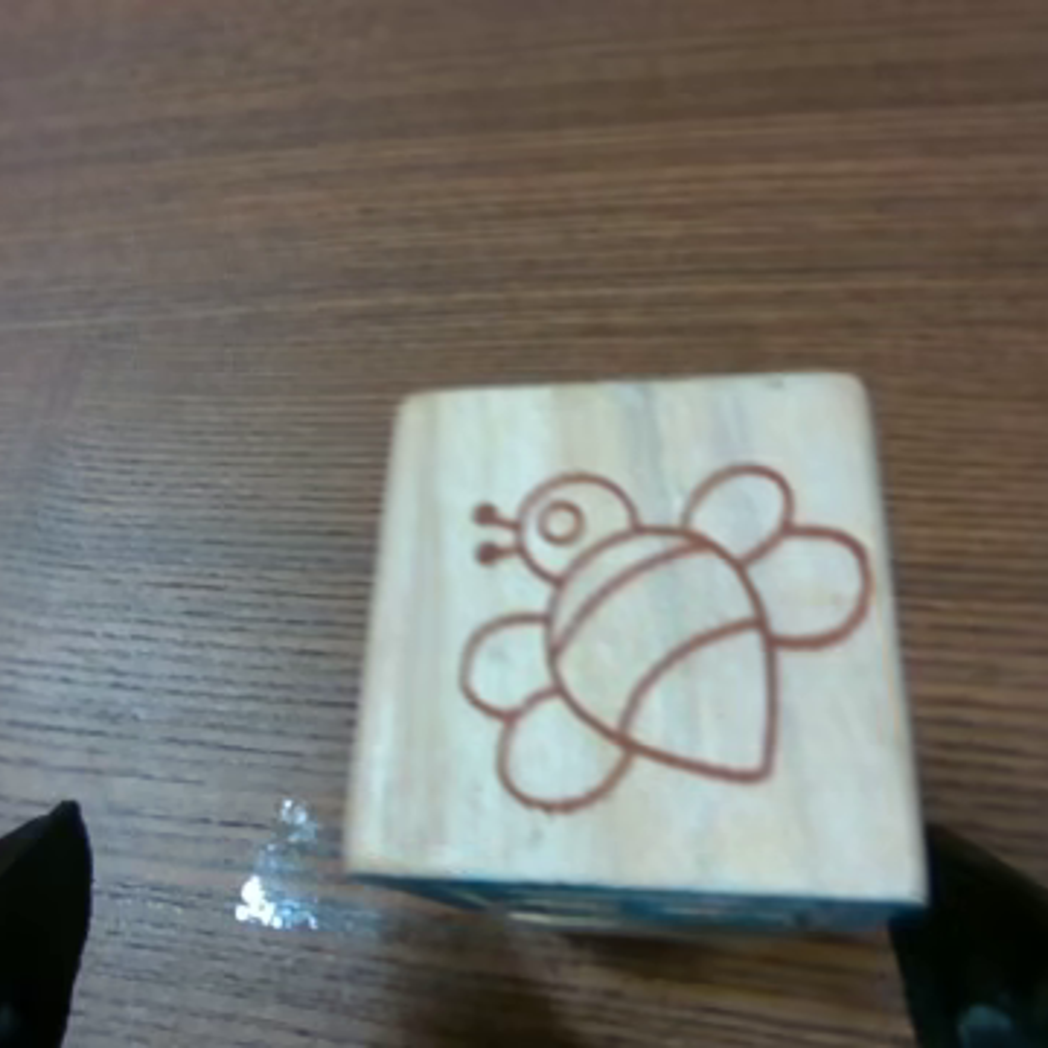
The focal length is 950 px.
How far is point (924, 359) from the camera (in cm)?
15.8
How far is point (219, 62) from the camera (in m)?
0.228
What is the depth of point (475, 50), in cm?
21.3
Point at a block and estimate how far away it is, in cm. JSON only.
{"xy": [636, 772], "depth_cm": 5.3}
